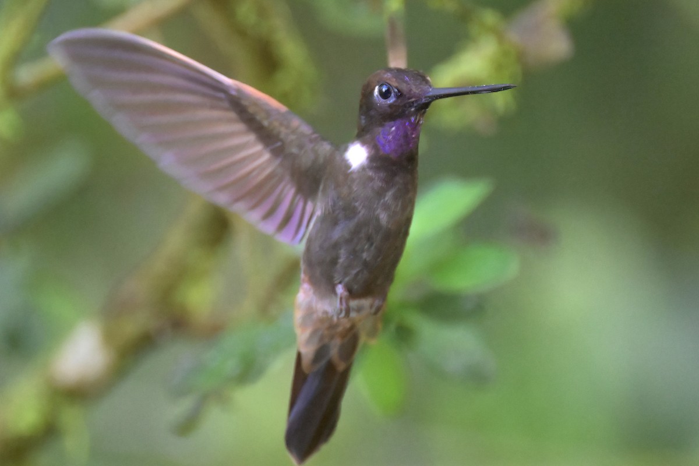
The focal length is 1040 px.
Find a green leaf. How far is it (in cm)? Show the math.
Location: (237, 357)
Edges: (177, 392), (291, 326)
Apparent size = sqrt((291 - 177)^2 + (392 - 326)^2) = 132 px
Physical size ≈ 3.2 cm
Distance = focal length * physical size / apparent size = 1040 * 3.2 / 132 = 25.2 cm
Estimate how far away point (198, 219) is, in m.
0.315
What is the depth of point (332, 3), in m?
0.276
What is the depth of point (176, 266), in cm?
32.0
